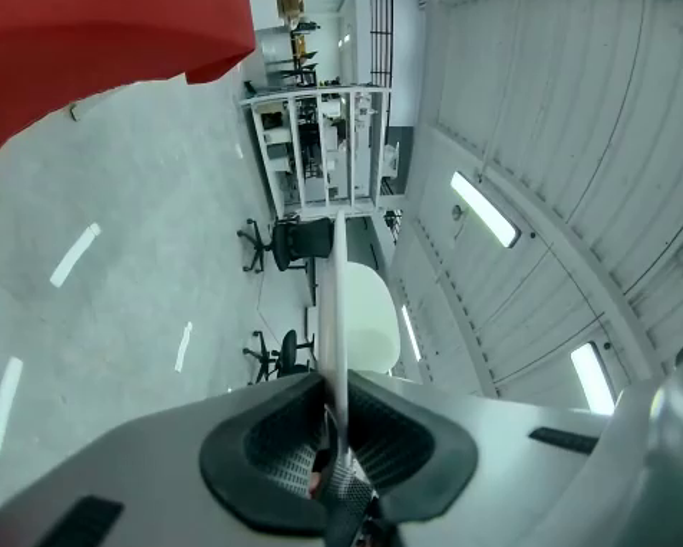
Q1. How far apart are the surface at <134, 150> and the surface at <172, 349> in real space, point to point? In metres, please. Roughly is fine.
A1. About 1.10 m

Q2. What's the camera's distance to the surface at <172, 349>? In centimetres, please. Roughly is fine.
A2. About 100 cm

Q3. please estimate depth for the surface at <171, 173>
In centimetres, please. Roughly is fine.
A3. About 105 cm

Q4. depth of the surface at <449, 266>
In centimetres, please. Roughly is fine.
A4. About 333 cm

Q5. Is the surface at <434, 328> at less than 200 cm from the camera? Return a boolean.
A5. False

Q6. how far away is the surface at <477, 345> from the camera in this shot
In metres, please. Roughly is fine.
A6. About 2.71 m

